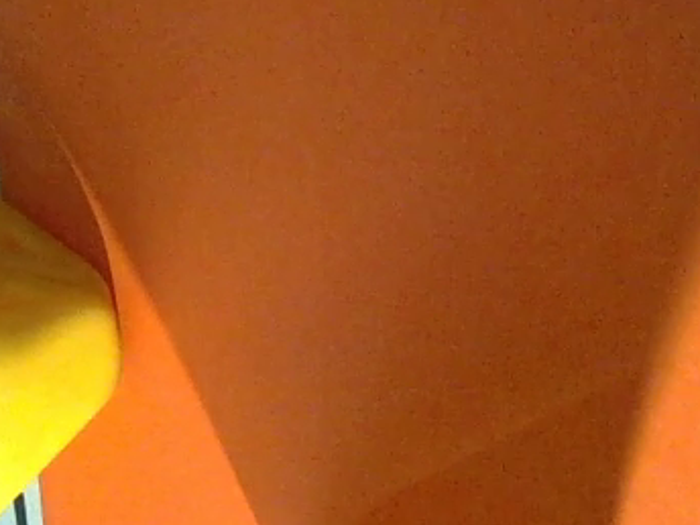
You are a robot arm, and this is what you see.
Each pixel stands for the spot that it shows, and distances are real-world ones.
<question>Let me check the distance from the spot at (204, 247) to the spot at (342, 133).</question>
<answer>roughly 2.4 cm</answer>
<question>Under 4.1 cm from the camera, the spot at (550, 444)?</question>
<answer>Nope.</answer>
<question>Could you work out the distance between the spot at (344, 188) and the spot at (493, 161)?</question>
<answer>Best guess: 1.6 cm.</answer>
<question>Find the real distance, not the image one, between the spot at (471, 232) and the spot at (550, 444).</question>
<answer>Approximately 1.9 cm.</answer>
